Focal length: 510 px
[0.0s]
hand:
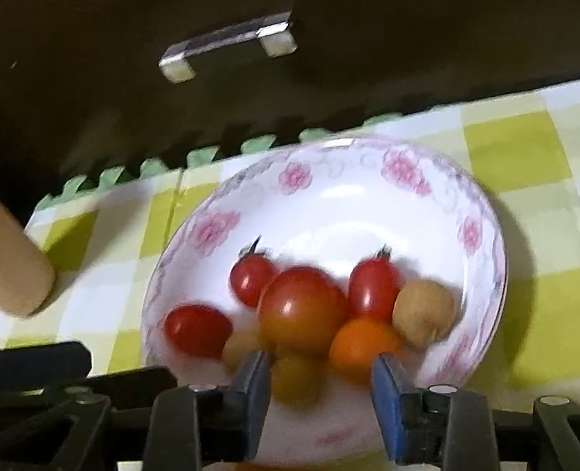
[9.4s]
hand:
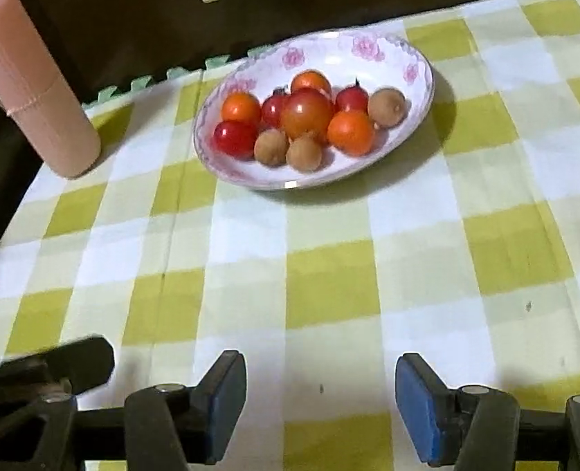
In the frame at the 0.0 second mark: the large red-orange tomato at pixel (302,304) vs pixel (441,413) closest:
pixel (441,413)
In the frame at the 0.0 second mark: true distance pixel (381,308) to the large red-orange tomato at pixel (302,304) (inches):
1.4
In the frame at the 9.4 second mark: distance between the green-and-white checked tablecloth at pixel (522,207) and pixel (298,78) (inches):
7.6
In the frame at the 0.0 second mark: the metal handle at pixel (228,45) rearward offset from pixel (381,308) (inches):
2.9
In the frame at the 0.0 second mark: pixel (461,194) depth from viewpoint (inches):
9.4
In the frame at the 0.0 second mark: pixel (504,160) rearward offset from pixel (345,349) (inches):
2.6
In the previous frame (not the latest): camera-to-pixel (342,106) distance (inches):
13.3
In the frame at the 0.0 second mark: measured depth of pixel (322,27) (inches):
11.6
